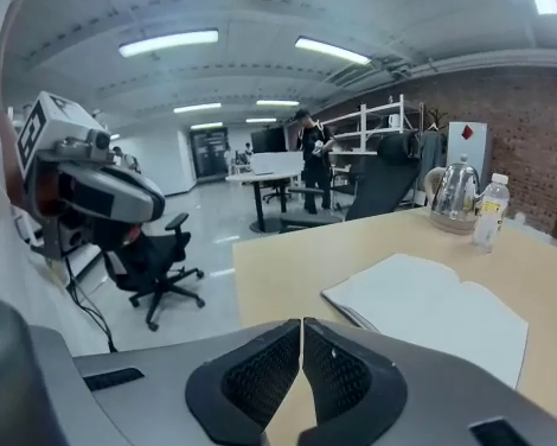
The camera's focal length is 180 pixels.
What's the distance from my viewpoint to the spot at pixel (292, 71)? 326 centimeters
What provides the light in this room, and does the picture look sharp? Ceiling strip lights brighten the room, but the picture is rather soft and lacks fine detail.
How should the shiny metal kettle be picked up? By its handle, keeping it upright
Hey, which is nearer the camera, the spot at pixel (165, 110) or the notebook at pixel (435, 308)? The notebook at pixel (435, 308)
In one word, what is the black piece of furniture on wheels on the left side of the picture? Chair
